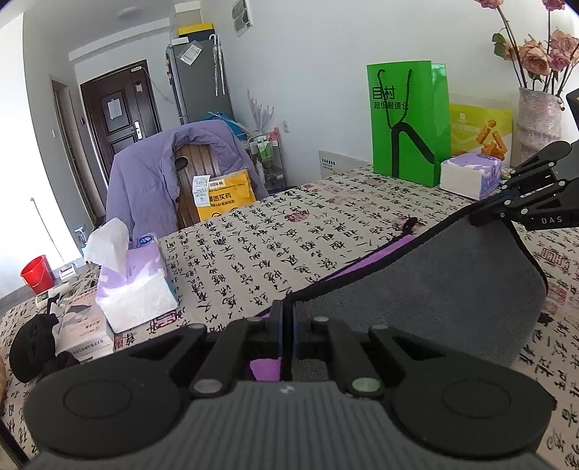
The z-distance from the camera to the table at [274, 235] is 44.9cm.
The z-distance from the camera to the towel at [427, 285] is 20.0cm.
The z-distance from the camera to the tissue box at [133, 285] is 28.3cm.
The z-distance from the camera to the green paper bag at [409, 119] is 49.6cm.
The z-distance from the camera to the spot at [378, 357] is 7.7cm.
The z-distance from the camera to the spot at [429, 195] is 48.9cm.
